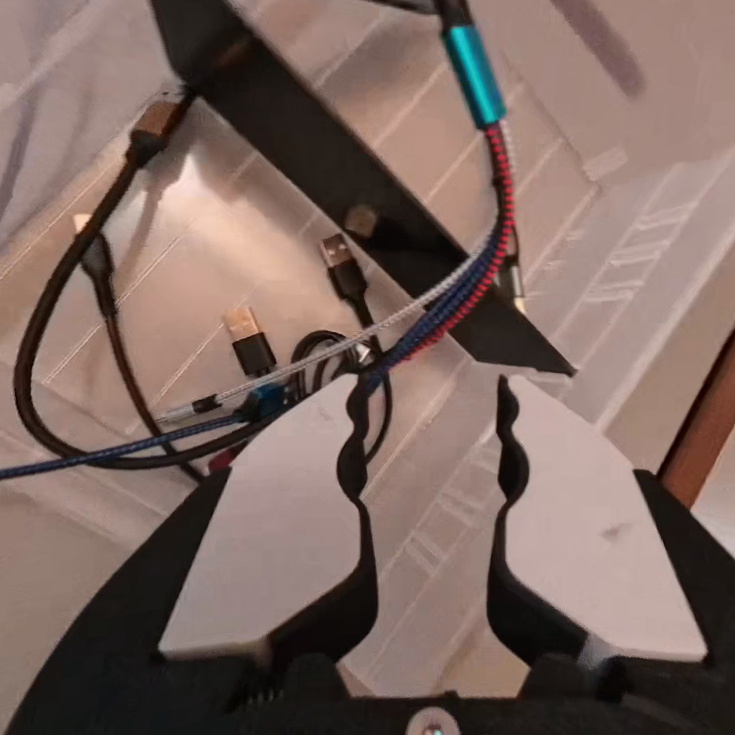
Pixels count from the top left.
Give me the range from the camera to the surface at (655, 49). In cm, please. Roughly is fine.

Depth: 20 cm.

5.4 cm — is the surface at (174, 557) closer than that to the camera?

no

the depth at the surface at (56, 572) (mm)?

Around 211 mm.

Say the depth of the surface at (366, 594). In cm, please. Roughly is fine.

The camera is 7 cm from the surface at (366, 594).

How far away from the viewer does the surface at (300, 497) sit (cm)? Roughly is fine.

It's roughly 9 cm from the lens.

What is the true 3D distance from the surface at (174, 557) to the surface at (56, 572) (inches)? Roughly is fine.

Around 7 in.

